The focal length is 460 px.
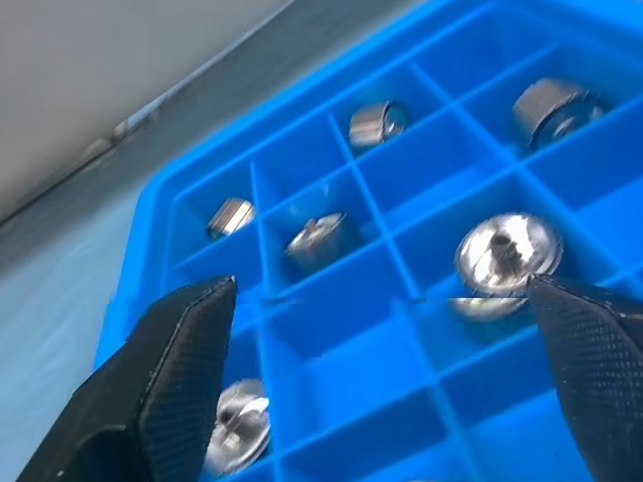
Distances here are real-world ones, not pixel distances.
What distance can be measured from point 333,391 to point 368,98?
0.151 metres

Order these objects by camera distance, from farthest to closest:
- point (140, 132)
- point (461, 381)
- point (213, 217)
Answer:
1. point (140, 132)
2. point (213, 217)
3. point (461, 381)

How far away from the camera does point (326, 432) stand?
0.458 ft

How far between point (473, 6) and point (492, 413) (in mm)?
193

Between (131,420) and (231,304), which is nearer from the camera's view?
(131,420)

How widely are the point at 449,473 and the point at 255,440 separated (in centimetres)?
6.8

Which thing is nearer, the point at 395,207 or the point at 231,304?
the point at 231,304

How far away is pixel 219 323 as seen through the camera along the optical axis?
90mm

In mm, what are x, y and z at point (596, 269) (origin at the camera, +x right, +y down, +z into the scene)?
(86, 9, 139)

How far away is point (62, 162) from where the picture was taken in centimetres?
56.7

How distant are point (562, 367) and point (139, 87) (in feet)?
1.859

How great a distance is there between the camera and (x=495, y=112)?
204 millimetres

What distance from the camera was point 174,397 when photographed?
0.222ft

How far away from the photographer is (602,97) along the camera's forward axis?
6.77 inches

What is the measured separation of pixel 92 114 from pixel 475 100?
490 mm

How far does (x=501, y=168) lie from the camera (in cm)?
17.8

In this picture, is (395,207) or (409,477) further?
(395,207)

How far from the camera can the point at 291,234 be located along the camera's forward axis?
22.7cm

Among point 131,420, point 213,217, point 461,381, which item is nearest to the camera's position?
point 131,420

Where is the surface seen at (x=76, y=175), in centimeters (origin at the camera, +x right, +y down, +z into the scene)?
(-31.0, -8.4, 58.4)

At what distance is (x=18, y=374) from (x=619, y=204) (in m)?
0.410

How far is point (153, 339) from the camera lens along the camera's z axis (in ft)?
0.234

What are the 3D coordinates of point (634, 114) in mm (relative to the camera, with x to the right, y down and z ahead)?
(107, -43, 152)
